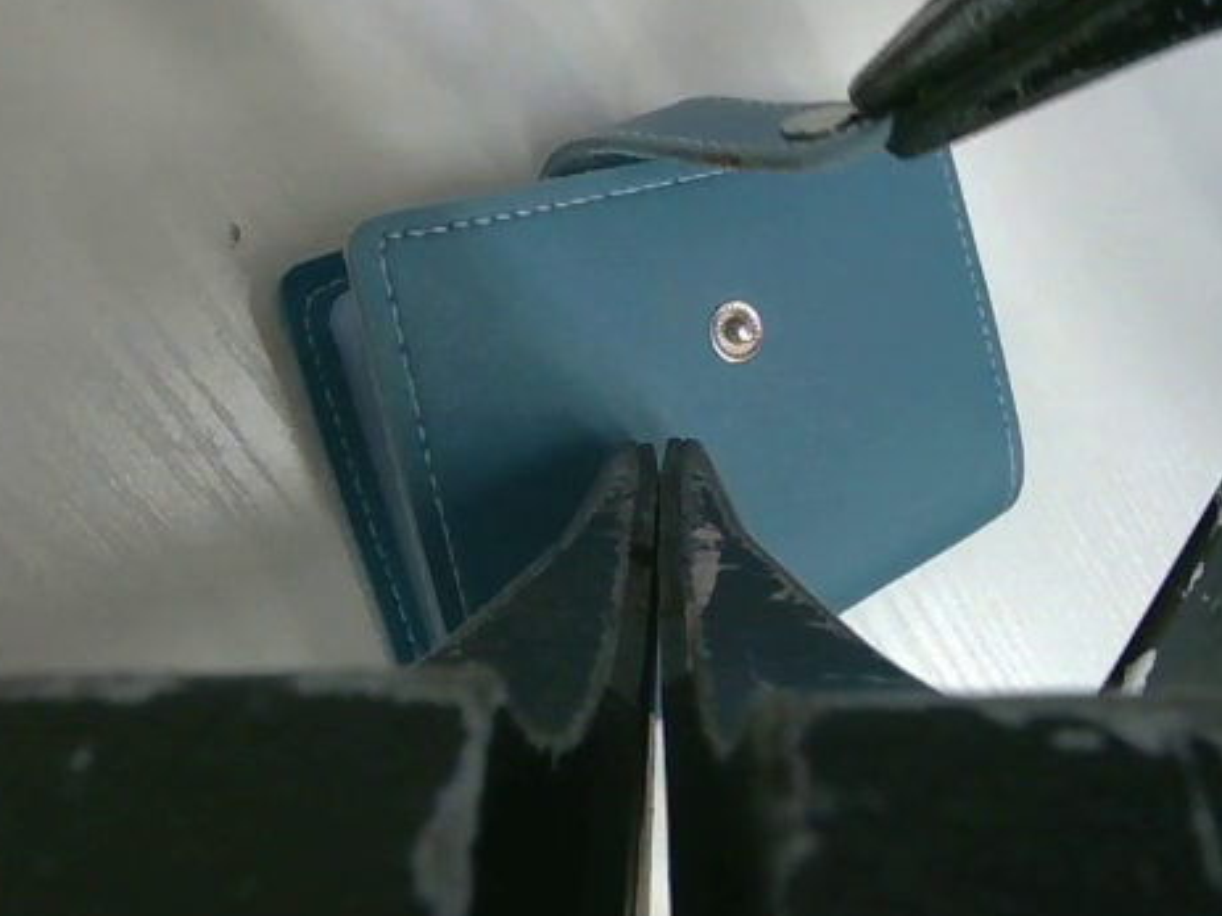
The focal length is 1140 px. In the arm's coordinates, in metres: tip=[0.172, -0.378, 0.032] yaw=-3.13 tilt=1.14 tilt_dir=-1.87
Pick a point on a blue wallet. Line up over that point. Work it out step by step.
Blue wallet: at (653, 296)
Where the gripper would land: (570, 473)
Offset right in the image ≈ -0.002 m
Offset up in the image ≈ 0.023 m
Image right, in the arm's axes = (cos(yaw), sin(yaw)) = (cos(-3.13), sin(-3.13)) = (-1.000, -0.012)
Image up, in the arm's axes = (-sin(yaw), cos(yaw)) = (0.012, -1.000)
Move = offset right × image right + offset up × image up = -0.002 × (-1.000, -0.012) + 0.023 × (0.012, -1.000) = (0.002, -0.023) m
Goal = tip + move = (0.172, -0.378) + (0.002, -0.023) = (0.174, -0.401) m
Distance to move = √(0.002² + (-0.023)²) = 0.023 m
Lined up to begin with (within 0.02 m)? 0.023 ≥ 0.02, so no
